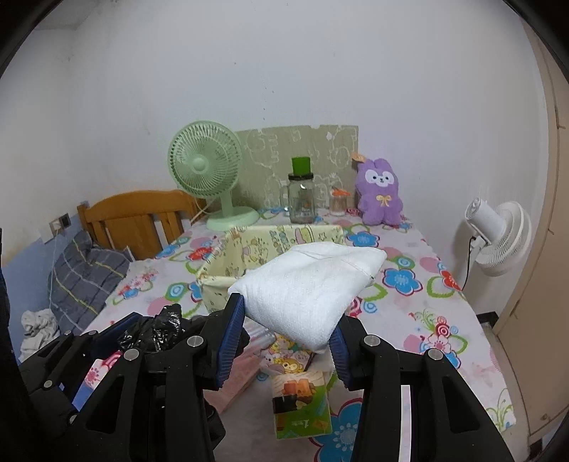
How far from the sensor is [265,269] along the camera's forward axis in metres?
0.129

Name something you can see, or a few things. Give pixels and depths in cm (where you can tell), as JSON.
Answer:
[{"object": "small cotton-swab holder", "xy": [338, 203], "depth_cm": 63.7}, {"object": "white fan", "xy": [498, 238]}, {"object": "green packet", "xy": [302, 402], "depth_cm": 16.7}, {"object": "bag", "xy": [157, 329], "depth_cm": 11.1}, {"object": "yellow cartoon-print fabric bin", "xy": [217, 281], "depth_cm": 25.3}, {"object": "folded white towel", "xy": [309, 288], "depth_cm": 10.4}]

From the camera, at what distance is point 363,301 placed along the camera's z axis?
32.9 centimetres

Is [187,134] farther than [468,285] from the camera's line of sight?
No

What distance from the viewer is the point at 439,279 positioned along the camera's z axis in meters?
0.342

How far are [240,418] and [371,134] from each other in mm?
755

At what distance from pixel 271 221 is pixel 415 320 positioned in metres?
0.496

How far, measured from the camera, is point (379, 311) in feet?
0.993

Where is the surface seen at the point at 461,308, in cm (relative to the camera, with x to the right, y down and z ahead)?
(30.2, 11.0, 26.8)

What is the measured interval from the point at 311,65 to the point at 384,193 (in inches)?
18.16

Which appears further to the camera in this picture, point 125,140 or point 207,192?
point 125,140

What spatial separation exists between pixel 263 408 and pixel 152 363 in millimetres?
189

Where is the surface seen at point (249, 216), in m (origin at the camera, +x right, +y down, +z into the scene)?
(-0.104, -0.083, 0.669)

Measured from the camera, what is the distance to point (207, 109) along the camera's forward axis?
62.5 centimetres

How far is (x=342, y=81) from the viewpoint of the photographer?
0.527 m

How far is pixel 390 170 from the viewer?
1.925 ft

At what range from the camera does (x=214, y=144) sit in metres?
0.474

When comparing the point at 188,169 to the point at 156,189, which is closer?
the point at 188,169
